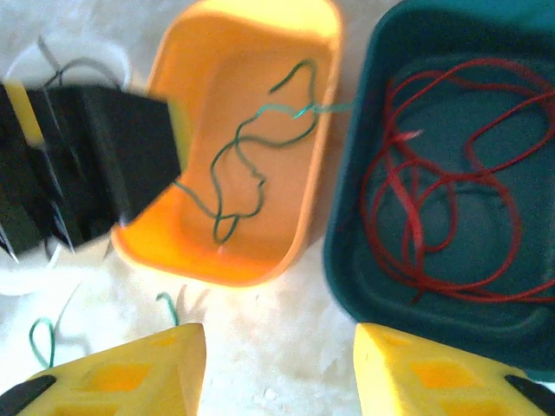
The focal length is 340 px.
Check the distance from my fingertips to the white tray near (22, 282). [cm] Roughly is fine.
31 centimetres
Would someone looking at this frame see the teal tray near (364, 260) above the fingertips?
yes
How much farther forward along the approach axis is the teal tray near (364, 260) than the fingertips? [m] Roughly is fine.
0.16 metres
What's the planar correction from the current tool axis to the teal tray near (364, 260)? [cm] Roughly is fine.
right 7 centimetres, then down 8 centimetres
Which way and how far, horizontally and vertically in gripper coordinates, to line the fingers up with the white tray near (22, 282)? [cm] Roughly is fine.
left 23 centimetres, then down 12 centimetres
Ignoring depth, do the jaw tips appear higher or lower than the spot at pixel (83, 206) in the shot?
lower
